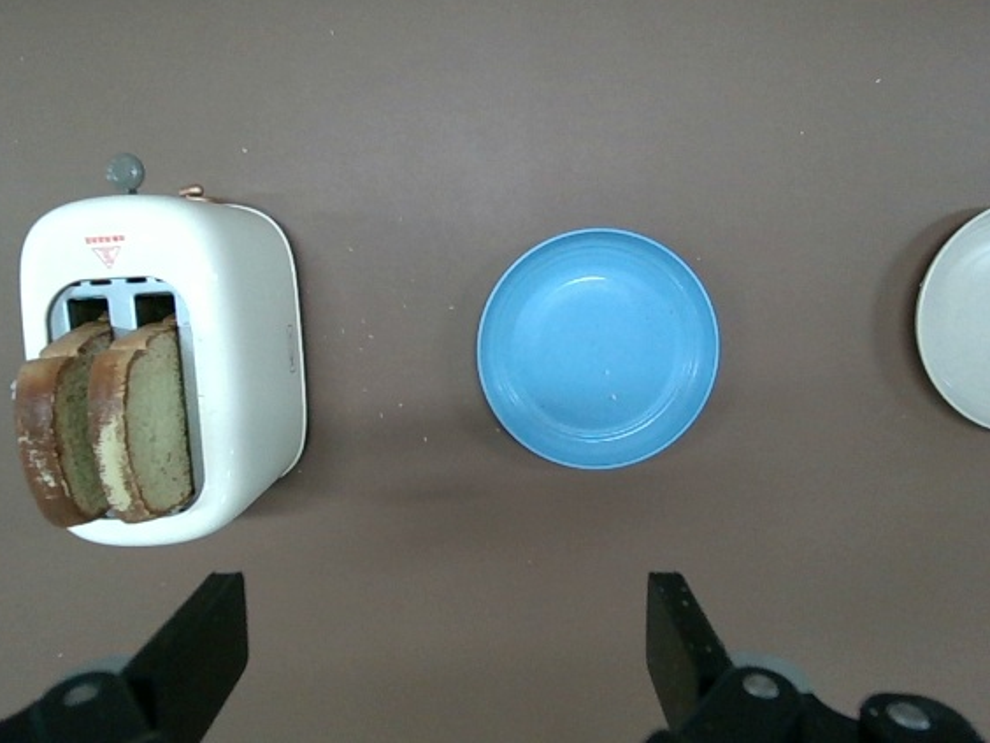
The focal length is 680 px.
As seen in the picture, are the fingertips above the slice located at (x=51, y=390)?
no

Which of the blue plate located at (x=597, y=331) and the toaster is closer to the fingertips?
the toaster

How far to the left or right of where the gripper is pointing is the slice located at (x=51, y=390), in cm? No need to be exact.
left by 22 cm

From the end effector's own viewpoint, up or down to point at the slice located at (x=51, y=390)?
up

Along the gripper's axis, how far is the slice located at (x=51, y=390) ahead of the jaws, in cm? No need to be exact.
about 19 cm

